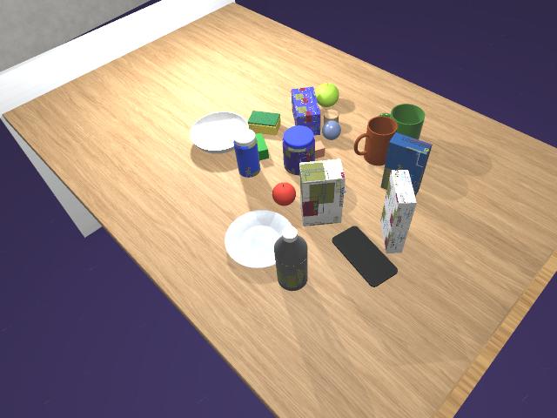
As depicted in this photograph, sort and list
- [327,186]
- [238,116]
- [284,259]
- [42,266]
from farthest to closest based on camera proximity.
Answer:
[42,266] → [238,116] → [327,186] → [284,259]

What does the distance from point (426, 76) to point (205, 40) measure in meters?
1.521

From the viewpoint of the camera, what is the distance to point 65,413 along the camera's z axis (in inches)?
58.01

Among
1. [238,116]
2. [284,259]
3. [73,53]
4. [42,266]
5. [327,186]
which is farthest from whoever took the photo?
[42,266]

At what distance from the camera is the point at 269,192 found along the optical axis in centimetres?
112.9

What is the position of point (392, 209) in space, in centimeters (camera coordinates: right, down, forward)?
(24.3, 0.1, 90.8)

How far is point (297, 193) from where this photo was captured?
1.121 meters

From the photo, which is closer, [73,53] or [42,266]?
[73,53]

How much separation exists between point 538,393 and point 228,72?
1521mm

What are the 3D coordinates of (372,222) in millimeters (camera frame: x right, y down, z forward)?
(231, 33, 1047)

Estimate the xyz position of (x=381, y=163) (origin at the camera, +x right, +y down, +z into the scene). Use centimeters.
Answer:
(28.2, -12.5, 116.1)

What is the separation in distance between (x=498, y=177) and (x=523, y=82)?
1.757 metres

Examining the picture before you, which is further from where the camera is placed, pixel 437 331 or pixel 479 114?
pixel 479 114

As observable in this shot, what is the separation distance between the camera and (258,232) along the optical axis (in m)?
1.042

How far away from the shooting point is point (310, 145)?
1.095 meters

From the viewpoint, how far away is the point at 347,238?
101.2cm

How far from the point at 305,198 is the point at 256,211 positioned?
156mm

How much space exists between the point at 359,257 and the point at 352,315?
0.468 ft

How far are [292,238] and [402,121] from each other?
60.2 cm

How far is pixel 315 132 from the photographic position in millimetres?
1254

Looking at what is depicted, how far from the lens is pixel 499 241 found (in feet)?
3.251

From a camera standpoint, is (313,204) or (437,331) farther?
(313,204)

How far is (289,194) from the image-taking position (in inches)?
41.66
